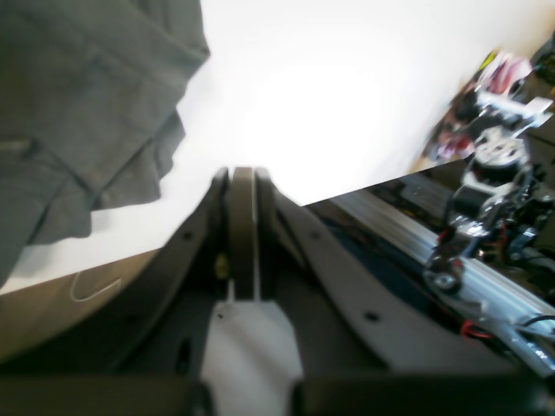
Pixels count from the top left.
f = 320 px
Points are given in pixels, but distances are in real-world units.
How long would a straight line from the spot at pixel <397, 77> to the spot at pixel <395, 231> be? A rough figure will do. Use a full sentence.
The 3D distance between the spot at pixel <397, 77> and the spot at pixel <395, 231> comes to 18 inches.
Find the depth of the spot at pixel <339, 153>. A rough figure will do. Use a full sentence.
Seen from the camera, the spot at pixel <339, 153> lies at a depth of 18 inches.
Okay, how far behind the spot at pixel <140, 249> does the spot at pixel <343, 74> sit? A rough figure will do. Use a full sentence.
The extra depth of the spot at pixel <343, 74> over the spot at pixel <140, 249> is 4 inches.
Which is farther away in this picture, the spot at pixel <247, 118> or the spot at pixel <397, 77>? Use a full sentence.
Checking the spot at pixel <247, 118> against the spot at pixel <397, 77>, the farther from the camera turns out to be the spot at pixel <397, 77>.
